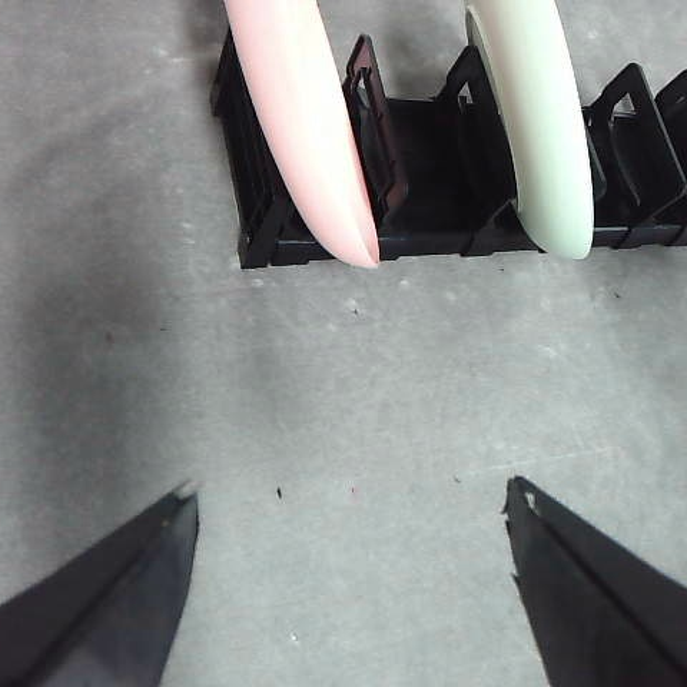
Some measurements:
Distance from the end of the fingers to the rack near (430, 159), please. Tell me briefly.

The rack near (430, 159) lies roughly 37.6 cm from the fingertips.

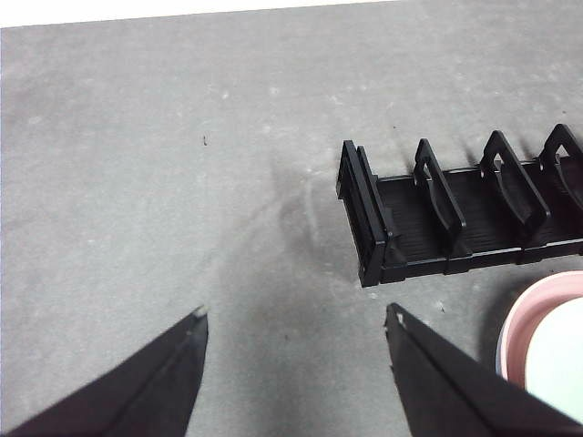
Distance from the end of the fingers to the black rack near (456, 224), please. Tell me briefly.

The black rack near (456, 224) lies roughly 27.1 cm from the fingertips.

